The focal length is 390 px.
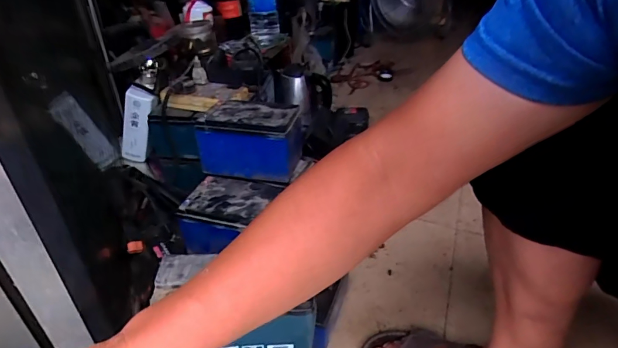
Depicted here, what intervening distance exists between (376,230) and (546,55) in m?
0.172

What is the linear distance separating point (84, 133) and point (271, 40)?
697 millimetres

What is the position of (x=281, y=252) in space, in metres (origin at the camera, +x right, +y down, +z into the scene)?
(-0.021, 0.058, 0.292)

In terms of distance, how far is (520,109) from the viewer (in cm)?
26.2

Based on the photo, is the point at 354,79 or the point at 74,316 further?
the point at 354,79

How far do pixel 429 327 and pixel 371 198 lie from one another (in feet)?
1.747

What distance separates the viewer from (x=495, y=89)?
0.257 meters

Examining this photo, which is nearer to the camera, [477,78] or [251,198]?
[477,78]

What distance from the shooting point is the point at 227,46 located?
4.162ft

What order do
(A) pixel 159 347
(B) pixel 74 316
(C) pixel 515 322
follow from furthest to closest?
(C) pixel 515 322 → (B) pixel 74 316 → (A) pixel 159 347

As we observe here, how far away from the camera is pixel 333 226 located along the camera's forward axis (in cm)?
30.7

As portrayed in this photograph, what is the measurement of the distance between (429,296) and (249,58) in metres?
0.677

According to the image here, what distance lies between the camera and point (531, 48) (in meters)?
0.241

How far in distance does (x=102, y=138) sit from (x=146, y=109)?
0.111 m

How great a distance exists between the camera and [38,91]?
72.8 centimetres

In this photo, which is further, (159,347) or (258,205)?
(258,205)

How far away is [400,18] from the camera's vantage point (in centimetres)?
243.6

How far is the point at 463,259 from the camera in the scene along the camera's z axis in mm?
882

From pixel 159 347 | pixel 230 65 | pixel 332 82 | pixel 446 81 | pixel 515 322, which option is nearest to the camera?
pixel 159 347

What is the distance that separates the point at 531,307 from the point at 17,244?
50.8cm

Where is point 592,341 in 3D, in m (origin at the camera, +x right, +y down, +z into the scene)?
(0.496, 0.292, 0.684)

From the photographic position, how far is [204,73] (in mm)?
846

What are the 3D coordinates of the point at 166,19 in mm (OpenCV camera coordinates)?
(-376, -408, 1031)
